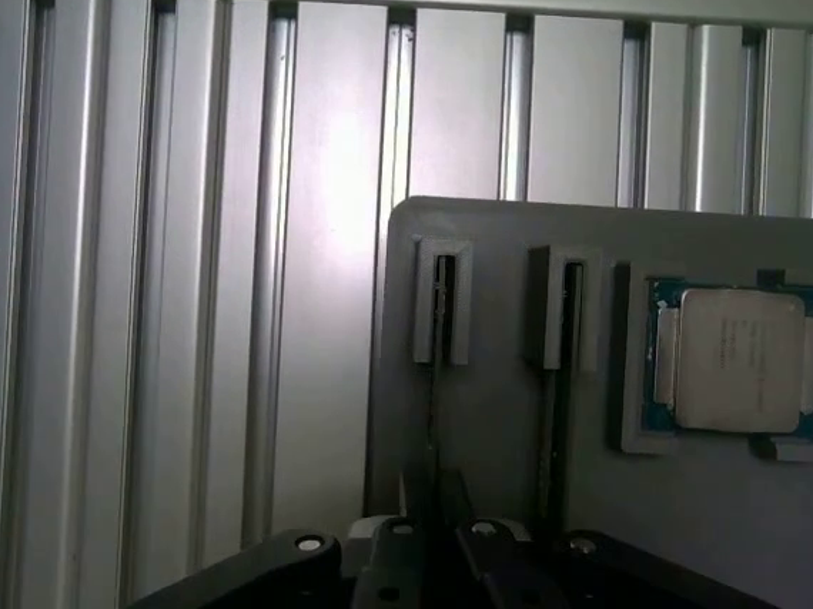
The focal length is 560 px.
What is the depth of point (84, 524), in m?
0.185
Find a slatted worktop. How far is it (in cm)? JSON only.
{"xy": [216, 281], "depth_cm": 18.7}
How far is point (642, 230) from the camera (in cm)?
17.9
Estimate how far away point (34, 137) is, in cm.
18.8
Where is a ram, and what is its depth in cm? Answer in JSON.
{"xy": [435, 418], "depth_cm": 17.5}
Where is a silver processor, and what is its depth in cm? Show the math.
Position in the image: (732, 360)
Edge pixels: (729, 432), (737, 285)
Apparent size = √((737 - 729)² + (432 - 285)²) = 147 px
Actual size ≈ 4.4 cm
Depth = focal length × actual size / apparent size = 560 × 4.4 / 147 = 16.8 cm
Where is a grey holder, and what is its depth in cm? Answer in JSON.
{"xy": [502, 231], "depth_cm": 17.9}
